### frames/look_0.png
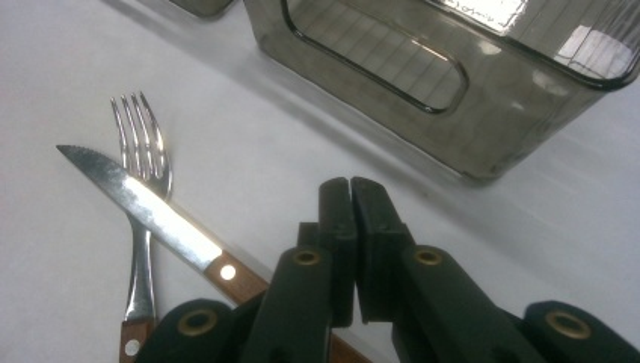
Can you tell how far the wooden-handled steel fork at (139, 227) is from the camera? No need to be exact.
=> Roughly 15 centimetres.
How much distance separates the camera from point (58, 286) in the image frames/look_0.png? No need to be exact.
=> Roughly 15 centimetres.
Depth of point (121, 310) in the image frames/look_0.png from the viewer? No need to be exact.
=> Roughly 14 centimetres.
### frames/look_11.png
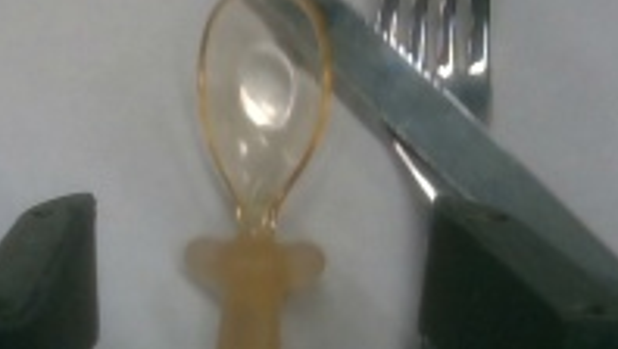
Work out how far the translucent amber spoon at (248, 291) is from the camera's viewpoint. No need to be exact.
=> Roughly 13 centimetres.
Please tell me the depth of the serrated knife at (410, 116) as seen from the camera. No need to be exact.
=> Roughly 14 centimetres.
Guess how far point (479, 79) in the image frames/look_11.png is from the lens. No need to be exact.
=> Roughly 15 centimetres.
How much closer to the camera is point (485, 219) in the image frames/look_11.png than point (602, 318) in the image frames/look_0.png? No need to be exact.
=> 4 centimetres.
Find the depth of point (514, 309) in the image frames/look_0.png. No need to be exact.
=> Roughly 13 centimetres.
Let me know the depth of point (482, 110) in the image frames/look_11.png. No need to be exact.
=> Roughly 15 centimetres.
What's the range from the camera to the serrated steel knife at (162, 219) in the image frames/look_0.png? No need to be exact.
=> Roughly 15 centimetres.
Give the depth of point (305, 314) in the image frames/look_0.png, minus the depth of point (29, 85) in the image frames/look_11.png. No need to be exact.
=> -9 centimetres.
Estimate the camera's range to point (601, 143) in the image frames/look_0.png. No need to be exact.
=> Roughly 16 centimetres.
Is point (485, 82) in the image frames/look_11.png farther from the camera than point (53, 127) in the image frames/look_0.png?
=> No.
